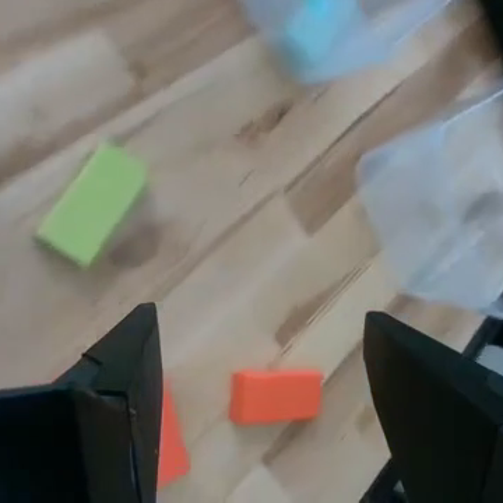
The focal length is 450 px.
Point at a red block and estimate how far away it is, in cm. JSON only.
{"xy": [275, 397], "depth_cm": 27.9}
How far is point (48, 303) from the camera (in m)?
0.229
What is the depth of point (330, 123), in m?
0.331
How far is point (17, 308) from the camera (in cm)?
22.2
